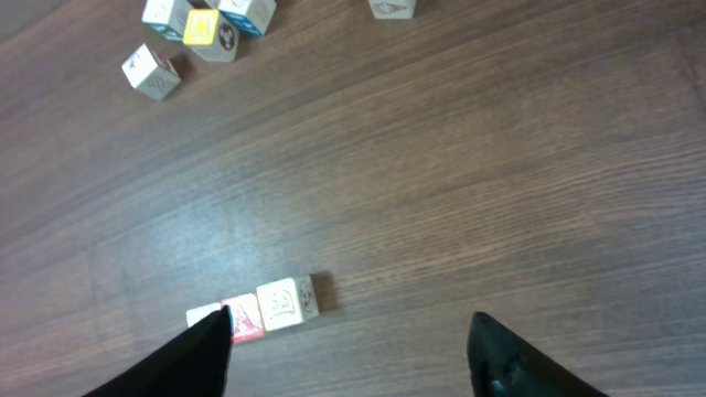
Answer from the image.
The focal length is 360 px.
Prompt: So is the yellow block left of the fingers, or right of them?
A. left
B. right
Response: A

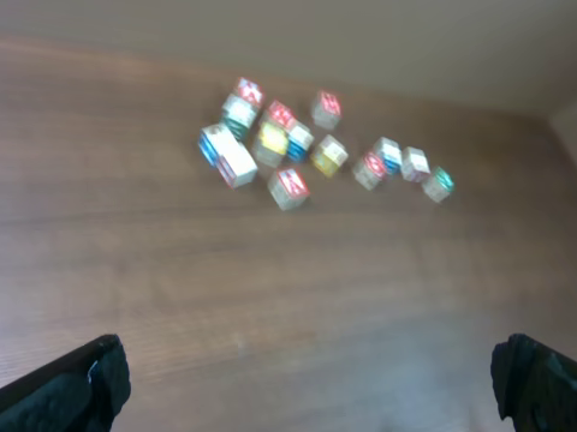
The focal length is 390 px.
Prompt: So is the bee block at x=289, y=191 left of the fingers, or right of them?
A. left
B. right
Response: A

